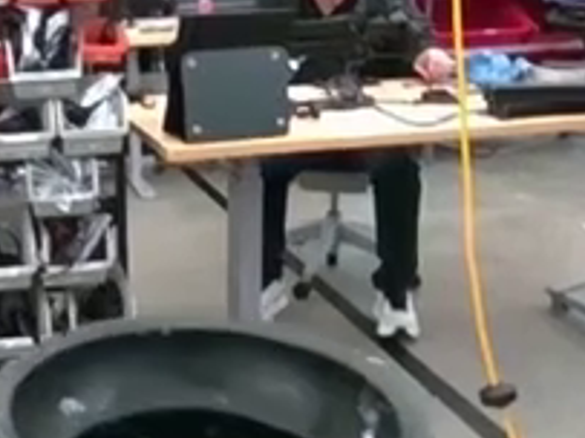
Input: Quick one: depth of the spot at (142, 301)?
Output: approximately 123.1 in
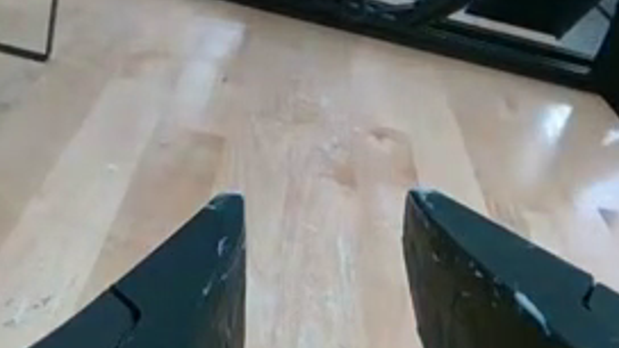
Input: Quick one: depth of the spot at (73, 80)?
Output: approximately 20.7 in
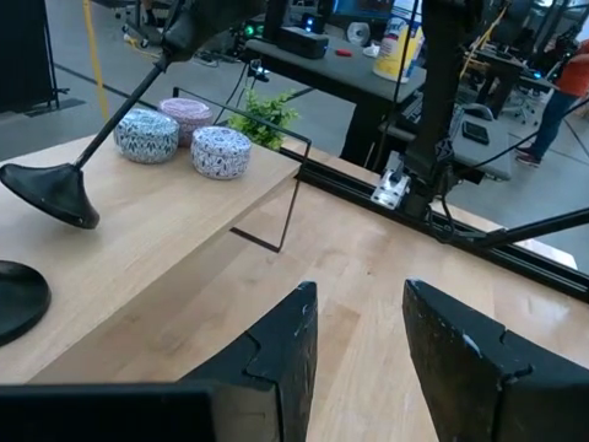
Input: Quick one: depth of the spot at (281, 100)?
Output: approximately 26.8 in
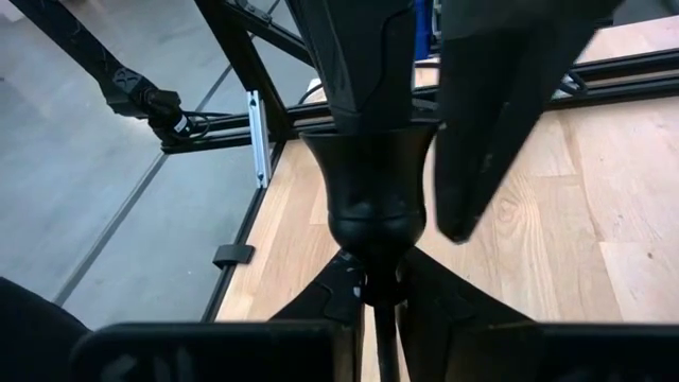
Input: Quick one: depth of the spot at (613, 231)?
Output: approximately 13.5 in
